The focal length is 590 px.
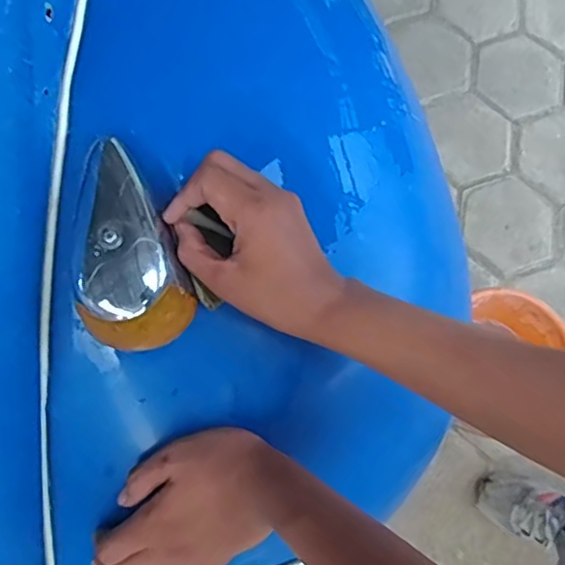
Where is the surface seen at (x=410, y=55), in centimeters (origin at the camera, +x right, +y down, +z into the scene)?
(26.9, -47.6, 124.0)

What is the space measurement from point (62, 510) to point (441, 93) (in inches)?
42.78

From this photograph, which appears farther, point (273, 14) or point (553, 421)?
point (273, 14)

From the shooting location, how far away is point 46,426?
420 mm

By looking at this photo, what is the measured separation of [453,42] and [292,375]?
3.549ft

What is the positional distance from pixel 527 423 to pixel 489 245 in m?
0.875

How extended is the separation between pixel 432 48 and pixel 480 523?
3.116 feet

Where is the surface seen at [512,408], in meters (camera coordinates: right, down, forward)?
(0.133, 0.073, 0.338)

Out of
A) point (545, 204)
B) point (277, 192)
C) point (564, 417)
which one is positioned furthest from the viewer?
point (545, 204)

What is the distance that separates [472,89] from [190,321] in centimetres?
104.5

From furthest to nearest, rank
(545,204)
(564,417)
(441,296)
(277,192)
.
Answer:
(545,204), (441,296), (277,192), (564,417)

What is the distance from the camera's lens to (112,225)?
0.377 metres

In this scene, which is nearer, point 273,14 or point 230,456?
point 230,456

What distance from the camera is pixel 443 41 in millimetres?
1258

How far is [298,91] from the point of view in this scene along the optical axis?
623 mm

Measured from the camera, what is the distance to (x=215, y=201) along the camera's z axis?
1.175 ft

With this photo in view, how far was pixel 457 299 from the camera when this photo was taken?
1.774 ft

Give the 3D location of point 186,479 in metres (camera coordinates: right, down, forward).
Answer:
(-0.062, 0.127, 0.380)

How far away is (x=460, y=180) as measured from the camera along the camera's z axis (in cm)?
119.1

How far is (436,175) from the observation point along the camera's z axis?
0.524 meters

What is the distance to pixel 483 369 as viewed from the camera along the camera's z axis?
343 mm

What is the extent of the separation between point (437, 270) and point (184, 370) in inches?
10.27

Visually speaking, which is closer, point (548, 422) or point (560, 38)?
point (548, 422)
